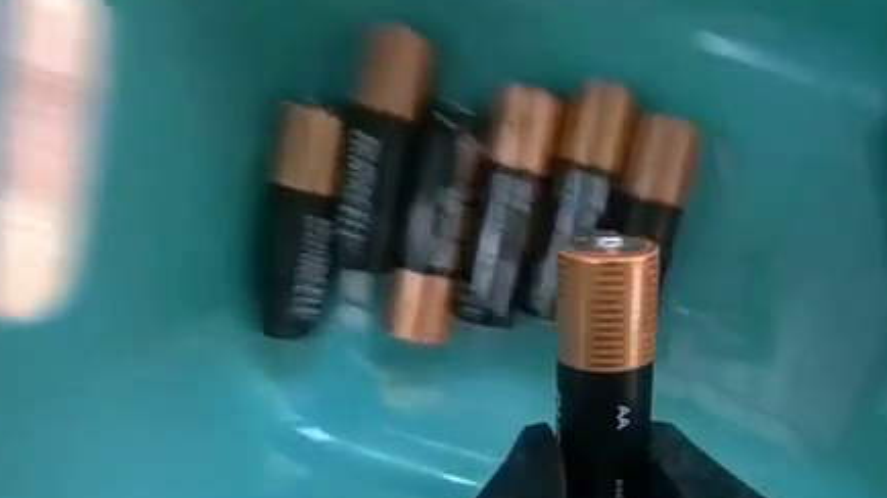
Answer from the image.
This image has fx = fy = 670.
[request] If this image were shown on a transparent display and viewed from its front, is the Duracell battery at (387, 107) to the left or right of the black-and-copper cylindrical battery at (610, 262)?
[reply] Left
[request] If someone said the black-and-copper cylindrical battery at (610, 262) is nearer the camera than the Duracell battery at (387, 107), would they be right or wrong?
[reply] Right
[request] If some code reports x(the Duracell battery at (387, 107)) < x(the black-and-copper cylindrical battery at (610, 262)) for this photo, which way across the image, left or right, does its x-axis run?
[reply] Right
